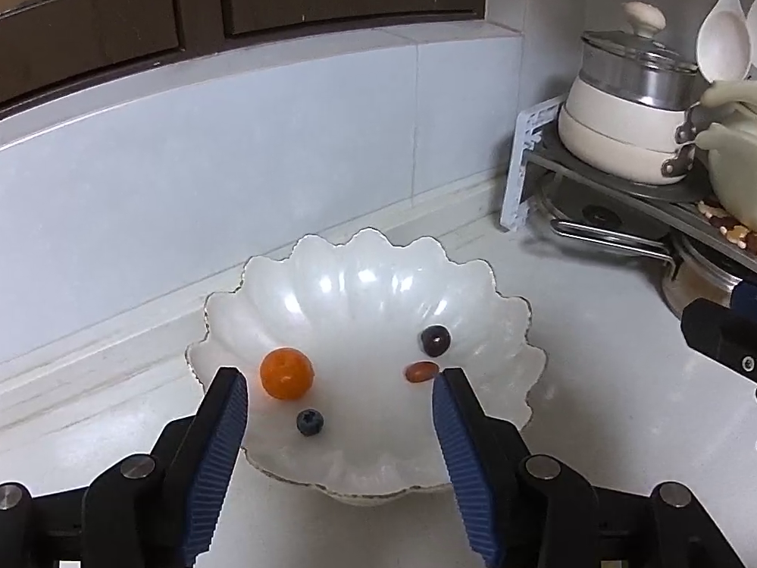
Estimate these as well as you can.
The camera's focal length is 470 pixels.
If a laser pointer held at the orange fruit at (x=285, y=372) put its dot on the small red fruit at (x=420, y=372), in which direction across the image was it shining, left or right?

right

Would 'it's to the left of the small red fruit at (x=420, y=372)' be a correct hint for locating the orange fruit at (x=285, y=372) in this photo?

yes

